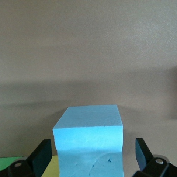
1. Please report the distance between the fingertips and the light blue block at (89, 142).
5.1 centimetres
